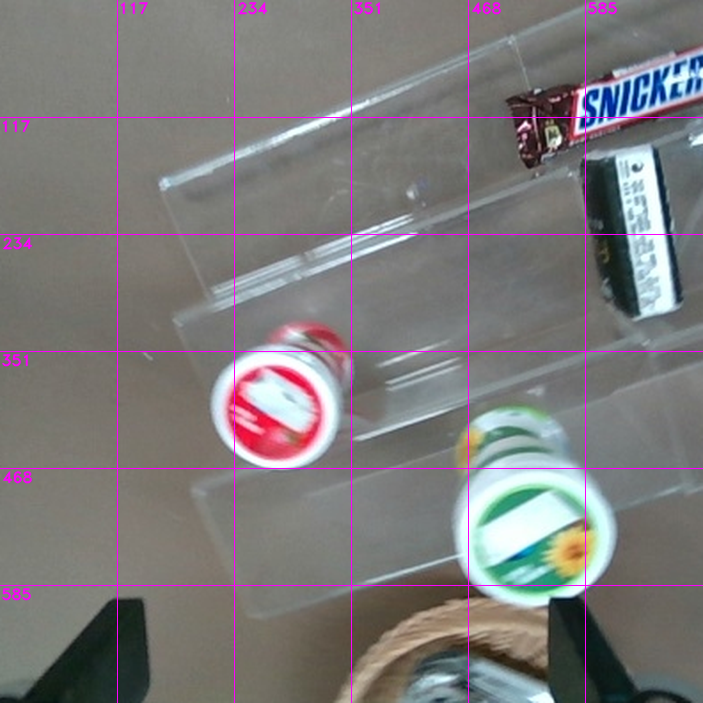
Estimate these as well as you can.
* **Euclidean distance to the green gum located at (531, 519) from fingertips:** 0.106 m
